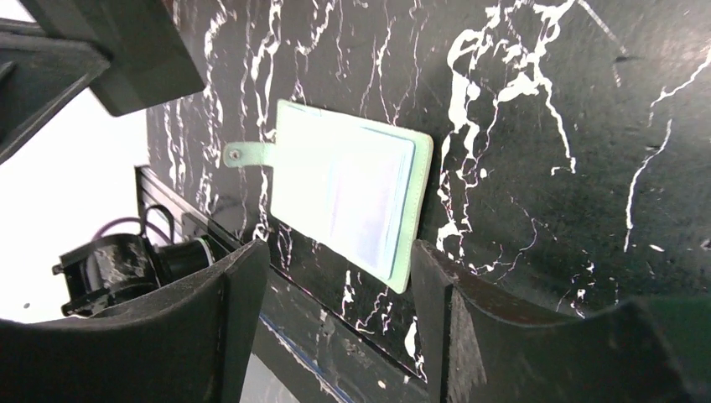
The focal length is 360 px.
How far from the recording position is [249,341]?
124mm

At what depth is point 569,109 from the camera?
16.0 cm

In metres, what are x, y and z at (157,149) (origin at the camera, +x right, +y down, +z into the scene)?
(-0.320, -0.090, 0.580)

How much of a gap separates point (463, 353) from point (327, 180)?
202 mm

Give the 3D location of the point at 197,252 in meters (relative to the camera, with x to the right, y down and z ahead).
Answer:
(-0.192, 0.057, 0.438)

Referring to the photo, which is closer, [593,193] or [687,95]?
[687,95]

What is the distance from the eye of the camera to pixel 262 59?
12.97 inches

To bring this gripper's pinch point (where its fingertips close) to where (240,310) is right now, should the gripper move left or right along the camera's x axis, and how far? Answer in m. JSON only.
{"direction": "left", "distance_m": 0.028}

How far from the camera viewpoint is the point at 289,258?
0.341 m

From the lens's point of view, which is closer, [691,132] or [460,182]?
[691,132]

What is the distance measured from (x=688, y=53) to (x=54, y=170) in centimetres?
74.0

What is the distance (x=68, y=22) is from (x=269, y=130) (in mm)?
182

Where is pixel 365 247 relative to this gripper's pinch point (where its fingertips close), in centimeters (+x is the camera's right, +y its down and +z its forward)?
(1.4, 1.2, 10.4)

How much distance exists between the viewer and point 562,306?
0.570 ft

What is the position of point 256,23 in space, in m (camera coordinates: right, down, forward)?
(-0.091, -0.166, 0.329)

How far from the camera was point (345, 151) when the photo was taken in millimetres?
255

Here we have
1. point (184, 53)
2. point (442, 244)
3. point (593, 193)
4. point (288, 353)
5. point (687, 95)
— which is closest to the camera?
point (687, 95)

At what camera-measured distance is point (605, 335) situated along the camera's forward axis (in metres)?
0.041

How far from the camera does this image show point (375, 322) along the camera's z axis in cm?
26.9

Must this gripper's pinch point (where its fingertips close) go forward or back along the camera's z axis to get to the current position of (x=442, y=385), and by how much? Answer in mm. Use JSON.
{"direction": "back", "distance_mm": 48}

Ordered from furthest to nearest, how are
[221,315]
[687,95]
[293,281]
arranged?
1. [293,281]
2. [687,95]
3. [221,315]

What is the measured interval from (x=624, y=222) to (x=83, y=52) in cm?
25.2

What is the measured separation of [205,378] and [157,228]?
0.589 metres

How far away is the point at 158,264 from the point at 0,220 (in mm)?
343

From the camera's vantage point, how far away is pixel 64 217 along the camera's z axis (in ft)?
1.969

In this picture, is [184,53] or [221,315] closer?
[221,315]

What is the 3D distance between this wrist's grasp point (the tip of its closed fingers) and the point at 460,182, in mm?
91
